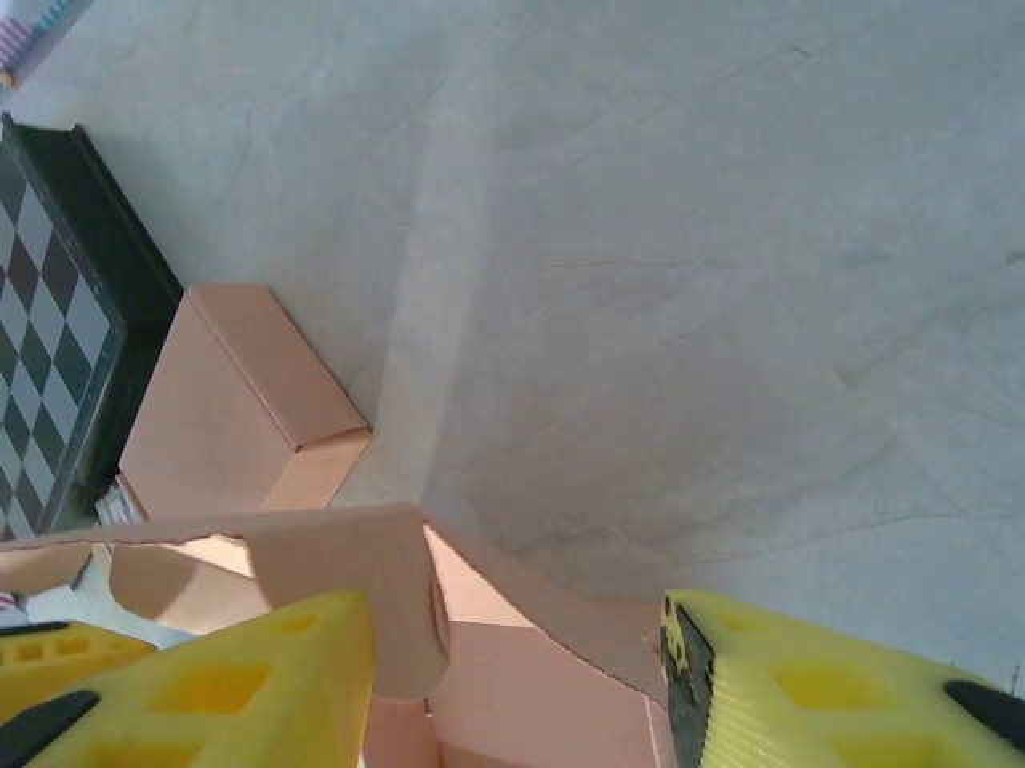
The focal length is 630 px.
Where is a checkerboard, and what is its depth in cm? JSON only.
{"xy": [76, 359], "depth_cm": 38.5}
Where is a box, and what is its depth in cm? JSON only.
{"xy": [247, 428], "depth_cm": 28.6}
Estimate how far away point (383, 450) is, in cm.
29.9
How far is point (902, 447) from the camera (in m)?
0.177
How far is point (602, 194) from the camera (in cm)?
21.6
